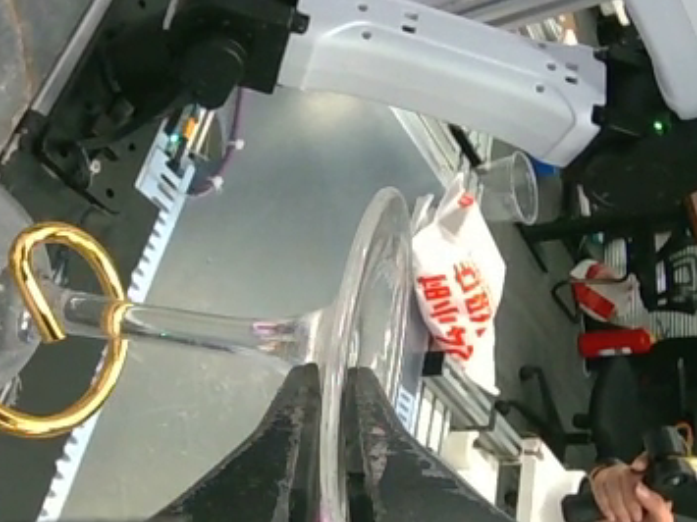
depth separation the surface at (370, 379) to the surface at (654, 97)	31 cm
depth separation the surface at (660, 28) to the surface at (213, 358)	17 cm
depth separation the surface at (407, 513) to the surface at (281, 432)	3 cm
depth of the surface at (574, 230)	393 cm
